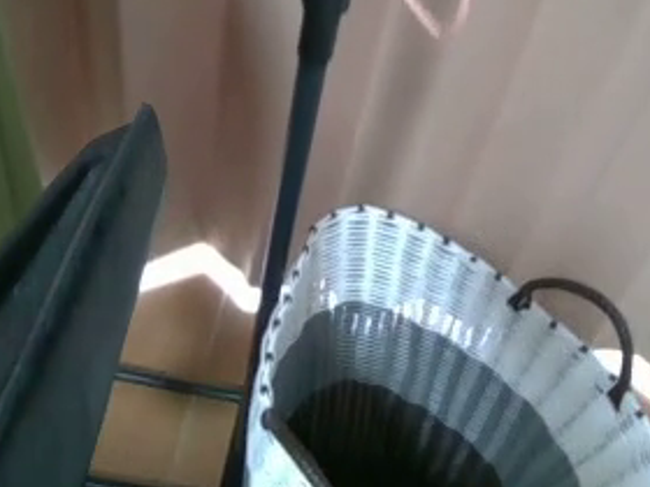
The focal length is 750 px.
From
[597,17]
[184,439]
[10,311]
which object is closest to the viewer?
[10,311]

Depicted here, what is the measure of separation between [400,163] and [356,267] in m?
0.182

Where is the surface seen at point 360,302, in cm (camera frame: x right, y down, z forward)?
(4.5, 6.9, 91.2)

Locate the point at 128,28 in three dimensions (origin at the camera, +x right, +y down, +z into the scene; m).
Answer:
(-0.213, -0.236, 0.834)

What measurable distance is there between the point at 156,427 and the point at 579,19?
75.6 centimetres

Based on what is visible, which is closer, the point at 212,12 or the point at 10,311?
the point at 10,311

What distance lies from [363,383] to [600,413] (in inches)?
13.86

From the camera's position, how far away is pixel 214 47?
2.780 ft

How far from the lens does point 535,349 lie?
0.785 metres

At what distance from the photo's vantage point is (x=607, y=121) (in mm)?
893

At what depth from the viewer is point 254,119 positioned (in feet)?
3.071

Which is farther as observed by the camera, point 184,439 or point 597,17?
point 184,439

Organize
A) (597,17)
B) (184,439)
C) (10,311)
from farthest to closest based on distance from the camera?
(184,439), (597,17), (10,311)

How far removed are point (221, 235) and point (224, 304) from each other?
0.368 ft

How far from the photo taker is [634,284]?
3.746ft

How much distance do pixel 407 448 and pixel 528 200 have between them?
367mm

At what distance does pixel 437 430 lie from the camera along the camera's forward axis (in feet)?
3.230

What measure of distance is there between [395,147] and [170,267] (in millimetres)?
432

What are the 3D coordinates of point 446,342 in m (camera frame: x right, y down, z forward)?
(0.144, 0.114, 0.890)

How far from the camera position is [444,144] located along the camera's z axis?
0.950 metres

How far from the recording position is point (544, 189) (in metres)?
1.000

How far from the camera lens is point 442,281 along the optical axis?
83.9 cm

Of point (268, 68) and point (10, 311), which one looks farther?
point (268, 68)
